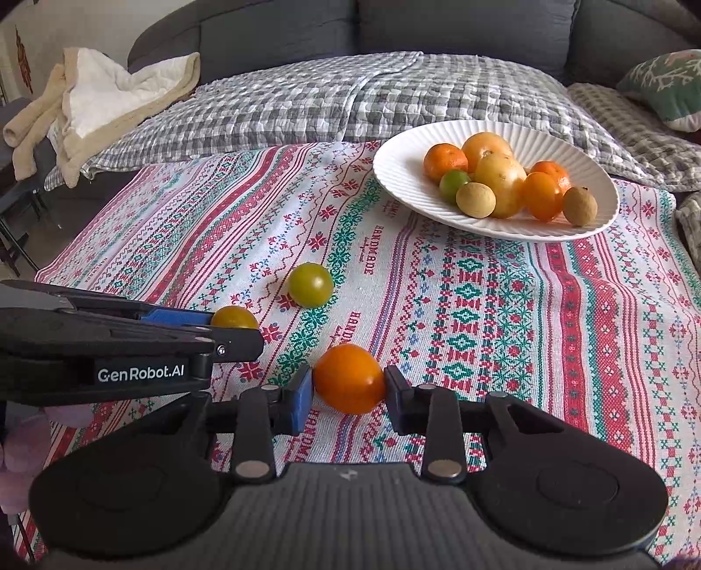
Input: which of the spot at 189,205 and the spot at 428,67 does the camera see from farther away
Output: spot at 428,67
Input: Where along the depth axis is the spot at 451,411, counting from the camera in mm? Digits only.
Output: 80
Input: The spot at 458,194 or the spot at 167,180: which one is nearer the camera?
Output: spot at 458,194
